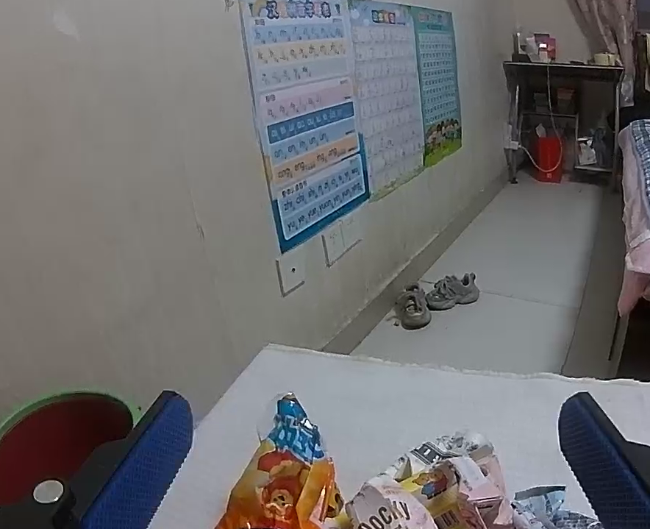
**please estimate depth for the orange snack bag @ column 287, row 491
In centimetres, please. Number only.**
28.7

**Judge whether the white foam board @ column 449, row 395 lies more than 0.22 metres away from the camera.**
yes

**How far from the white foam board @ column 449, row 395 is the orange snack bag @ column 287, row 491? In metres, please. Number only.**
0.235

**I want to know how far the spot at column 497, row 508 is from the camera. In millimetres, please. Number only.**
262

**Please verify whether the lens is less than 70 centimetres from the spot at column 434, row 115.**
no

